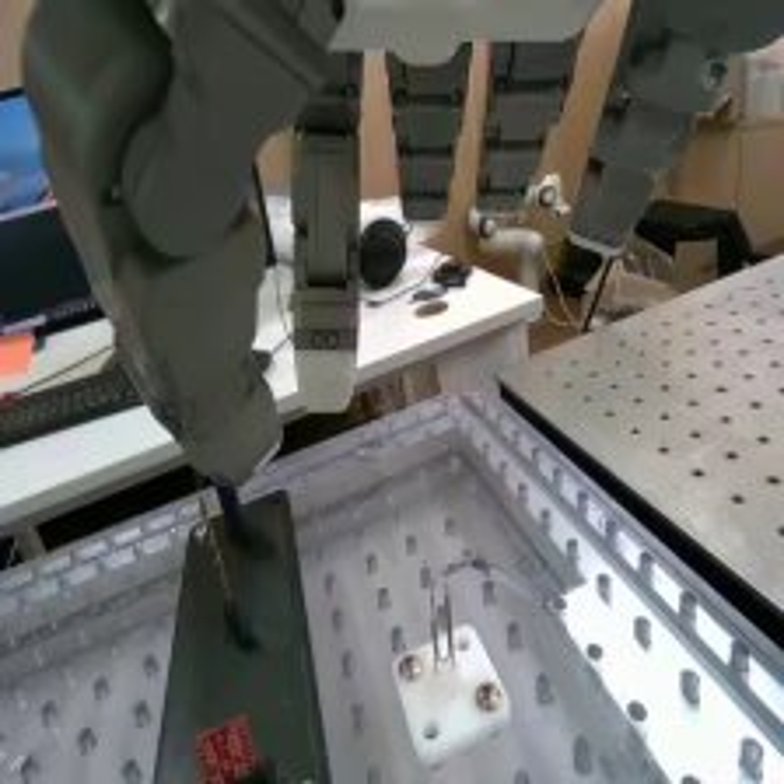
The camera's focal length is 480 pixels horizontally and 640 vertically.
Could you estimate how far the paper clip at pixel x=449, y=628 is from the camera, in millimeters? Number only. 215
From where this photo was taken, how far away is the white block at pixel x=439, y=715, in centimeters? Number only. 18.8
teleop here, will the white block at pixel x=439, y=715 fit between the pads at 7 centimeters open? Yes
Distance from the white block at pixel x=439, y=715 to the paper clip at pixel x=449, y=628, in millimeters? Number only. 32
